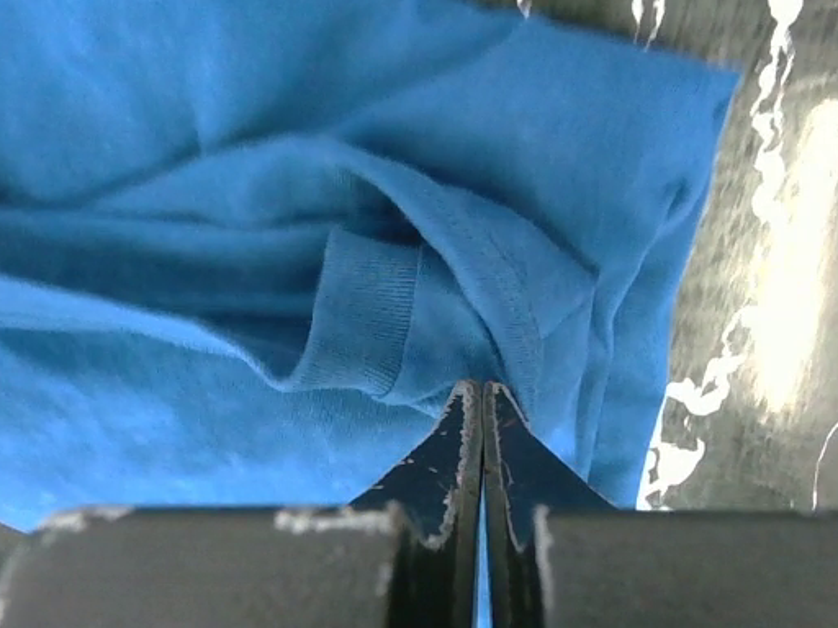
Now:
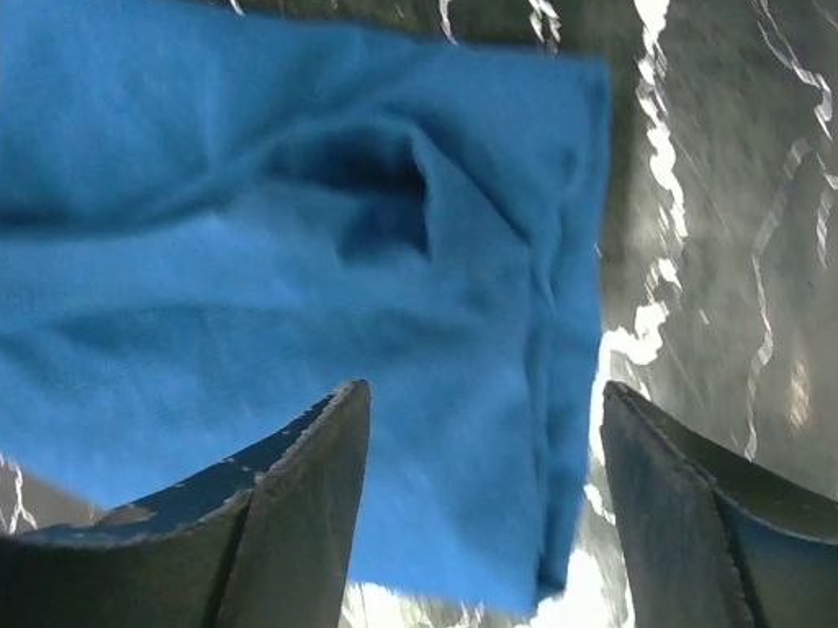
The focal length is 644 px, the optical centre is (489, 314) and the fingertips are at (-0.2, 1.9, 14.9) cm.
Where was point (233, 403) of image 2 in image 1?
[218, 446]
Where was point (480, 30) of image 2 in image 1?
[564, 2]
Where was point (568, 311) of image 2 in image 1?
[630, 357]
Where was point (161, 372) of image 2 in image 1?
[128, 401]
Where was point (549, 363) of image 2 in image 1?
[599, 413]
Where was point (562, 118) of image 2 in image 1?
[677, 138]
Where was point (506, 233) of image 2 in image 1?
[568, 265]
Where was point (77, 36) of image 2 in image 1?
out of view
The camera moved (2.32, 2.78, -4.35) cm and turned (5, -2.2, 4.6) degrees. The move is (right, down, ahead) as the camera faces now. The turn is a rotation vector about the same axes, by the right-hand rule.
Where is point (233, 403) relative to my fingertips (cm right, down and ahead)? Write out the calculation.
Match in image 1: (218, 446)
Lens distortion: small
Without the rotation = (218, 446) rotated by (-5, 2.2, -4.6) degrees = (254, 524)
Parallax in y = 524 - 403 = 121 px
Pixels from centre = 524 - 314 = 210 px
Depth = (focal length * move down - pixels from centre * move ahead) / parallax = (644 * 2.78 - 210 * (-4.35)) / 121 = (1790.32 - (-913.5)) / 121 = 2703.82 / 121 = 22.3 cm
Right of the camera = (x - centre x) * depth / focal length = (233 - 489) * 22.3 / 644 = -8.9 cm
Down from the camera = (y - centre y) * depth / focal length = (403 - 314) * 22.3 / 644 = 3.1 cm
Offset = (right, down, depth) - fingertips = (-8.9, 3.1, 22.3) - (-0.2, 1.9, 14.9) = (-8.7, 1.2, 7.4) cm
Between the fingers? no
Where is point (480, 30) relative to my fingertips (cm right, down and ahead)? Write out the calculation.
Match in image 1: (564, 2)
Lens distortion: small
Without the rotation = (564, 2) rotated by (-5, 2.2, -4.6) degrees = (564, 62)
Parallax in x = 564 - 480 = 84 px
Pixels from centre = 564 - 489 = 75 px
Depth = (focal length * move right - pixels from centre * move ahead) / parallax = (644 * 2.32 - 75 * (-4.35)) / 84 = (1494.08 - (-326.25)) / 84 = 1820.33 / 84 = 21.7 cm
Right of the camera = (x - centre x) * depth / focal length = (480 - 489) * 21.7 / 644 = -0.3 cm
Down from the camera = (y - centre y) * depth / focal length = (30 - 314) * 21.7 / 644 = -9.6 cm
Offset = (right, down, depth) - fingertips = (-0.3, -9.6, 21.7) - (-0.2, 1.9, 14.9) = (-0.1, -11.5, 6.8) cm
Between the fingers? no
